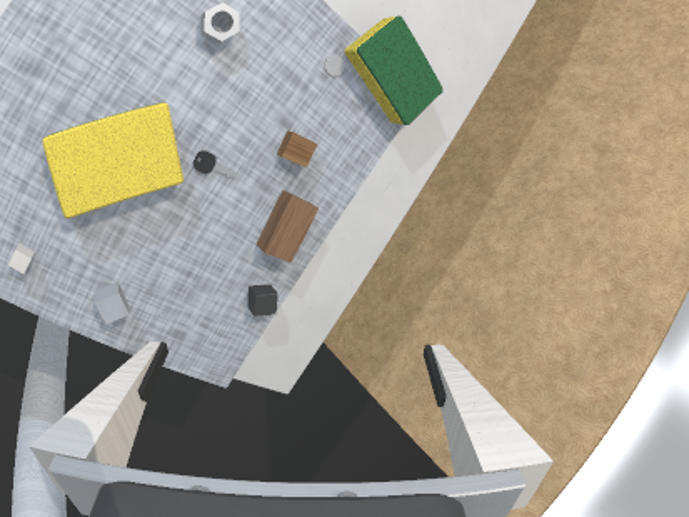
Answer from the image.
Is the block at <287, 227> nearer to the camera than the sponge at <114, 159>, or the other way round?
sponge

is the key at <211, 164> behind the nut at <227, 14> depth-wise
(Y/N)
Y

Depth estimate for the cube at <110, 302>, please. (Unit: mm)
356

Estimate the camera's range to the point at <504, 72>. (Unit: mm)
893

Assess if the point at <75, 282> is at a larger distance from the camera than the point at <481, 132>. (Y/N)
N

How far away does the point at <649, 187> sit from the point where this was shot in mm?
554

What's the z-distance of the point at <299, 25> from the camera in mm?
375

